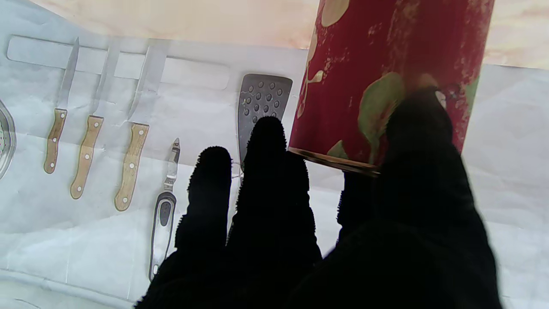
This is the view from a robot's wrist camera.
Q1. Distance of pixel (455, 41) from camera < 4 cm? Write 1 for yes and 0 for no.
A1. 0

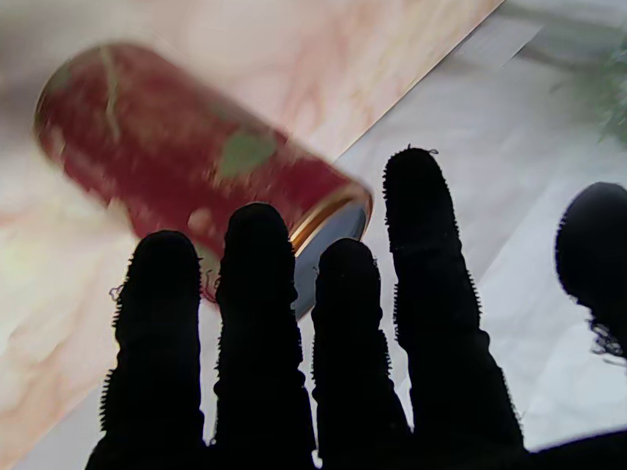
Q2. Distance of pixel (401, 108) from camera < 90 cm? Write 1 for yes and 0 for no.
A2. 1

